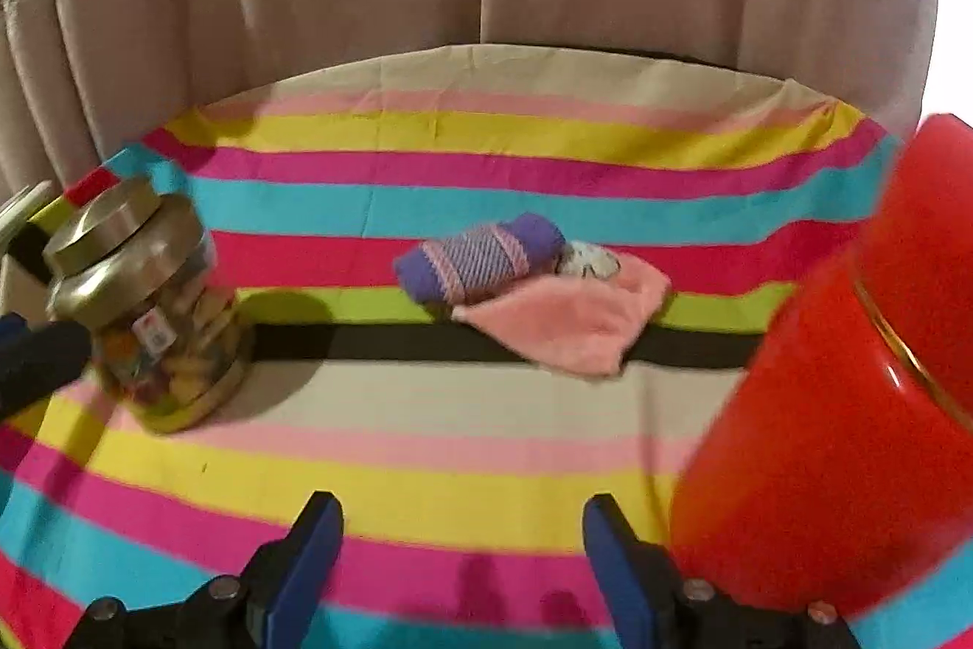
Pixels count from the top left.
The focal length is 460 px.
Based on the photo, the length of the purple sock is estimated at 0.129 metres.
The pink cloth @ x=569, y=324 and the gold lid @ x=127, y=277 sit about 0.292 metres from each other.
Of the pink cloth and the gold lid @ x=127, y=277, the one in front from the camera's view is the gold lid.
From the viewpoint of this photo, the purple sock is 0.320 metres away.
